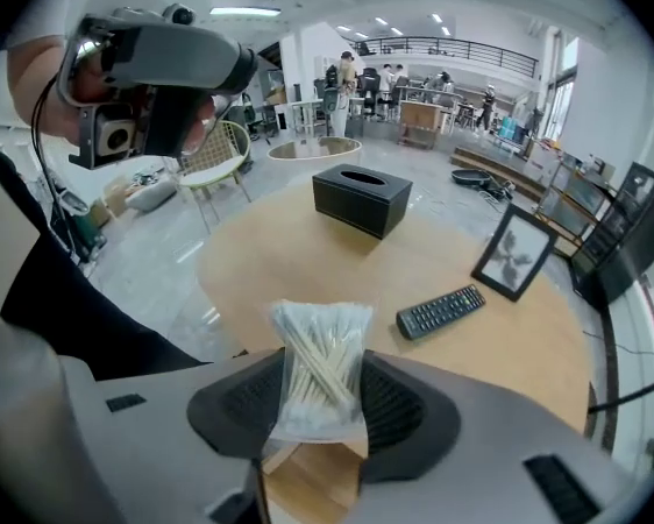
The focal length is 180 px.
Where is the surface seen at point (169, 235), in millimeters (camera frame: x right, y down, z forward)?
(-1482, -252, 1306)

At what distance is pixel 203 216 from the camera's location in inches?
57.47

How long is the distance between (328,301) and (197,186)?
1014 mm

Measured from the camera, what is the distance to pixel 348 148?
1.13 meters

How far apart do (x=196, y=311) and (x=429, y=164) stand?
2863mm

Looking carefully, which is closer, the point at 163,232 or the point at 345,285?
the point at 345,285

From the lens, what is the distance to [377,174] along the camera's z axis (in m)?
0.38

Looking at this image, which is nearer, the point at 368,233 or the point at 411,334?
the point at 411,334

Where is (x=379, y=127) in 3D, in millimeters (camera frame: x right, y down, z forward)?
(1071, -2722, 2962)

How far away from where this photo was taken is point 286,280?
12.62 inches

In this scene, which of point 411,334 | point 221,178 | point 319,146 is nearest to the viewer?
point 411,334

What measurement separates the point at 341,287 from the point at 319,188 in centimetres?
25.0

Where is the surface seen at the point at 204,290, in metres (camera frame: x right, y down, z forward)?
(-0.255, 0.059, 0.317)

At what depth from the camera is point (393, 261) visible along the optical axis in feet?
1.09

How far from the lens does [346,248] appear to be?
0.37m

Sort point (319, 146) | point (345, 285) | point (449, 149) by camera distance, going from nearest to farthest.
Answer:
point (345, 285)
point (319, 146)
point (449, 149)

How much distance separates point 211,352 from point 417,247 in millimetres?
903

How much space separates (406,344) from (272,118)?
5.88 metres

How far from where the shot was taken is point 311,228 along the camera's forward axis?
41.8 centimetres

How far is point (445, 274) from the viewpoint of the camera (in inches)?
11.92

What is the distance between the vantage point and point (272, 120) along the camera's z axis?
404.6cm

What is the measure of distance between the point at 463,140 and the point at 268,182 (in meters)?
3.21

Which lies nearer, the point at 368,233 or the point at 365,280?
the point at 365,280
